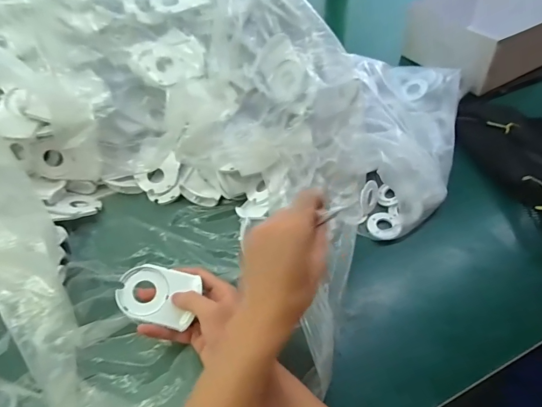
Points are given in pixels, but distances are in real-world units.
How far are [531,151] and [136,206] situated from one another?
57.8 cm

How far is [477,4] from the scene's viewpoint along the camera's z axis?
77.3cm

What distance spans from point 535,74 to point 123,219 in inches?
29.99

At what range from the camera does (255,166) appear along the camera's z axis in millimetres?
481

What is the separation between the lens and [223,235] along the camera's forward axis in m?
0.49

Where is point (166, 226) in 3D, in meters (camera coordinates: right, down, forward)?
(-0.141, 0.033, 0.505)

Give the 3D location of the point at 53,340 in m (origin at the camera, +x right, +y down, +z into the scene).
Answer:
(-0.219, 0.141, 0.373)

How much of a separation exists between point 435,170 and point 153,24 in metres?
0.43

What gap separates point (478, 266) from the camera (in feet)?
1.45

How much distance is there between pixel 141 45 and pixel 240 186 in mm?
236

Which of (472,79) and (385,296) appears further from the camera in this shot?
(472,79)

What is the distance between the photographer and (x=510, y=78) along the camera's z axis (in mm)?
620

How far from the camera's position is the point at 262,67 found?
52.4 centimetres

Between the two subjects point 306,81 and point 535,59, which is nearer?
point 306,81

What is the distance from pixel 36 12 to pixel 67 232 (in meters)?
0.29

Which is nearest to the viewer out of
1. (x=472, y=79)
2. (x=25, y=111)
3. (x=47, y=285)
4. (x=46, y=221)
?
(x=47, y=285)

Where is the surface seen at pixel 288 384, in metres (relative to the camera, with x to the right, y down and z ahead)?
(0.016, 0.166, 0.316)

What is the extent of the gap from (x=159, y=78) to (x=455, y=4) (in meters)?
0.68

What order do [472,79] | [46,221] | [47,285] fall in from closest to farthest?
[47,285] < [46,221] < [472,79]

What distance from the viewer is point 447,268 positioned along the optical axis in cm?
44.8

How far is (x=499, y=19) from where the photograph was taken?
0.76m

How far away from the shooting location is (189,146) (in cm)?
49.8

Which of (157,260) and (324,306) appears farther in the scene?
(157,260)
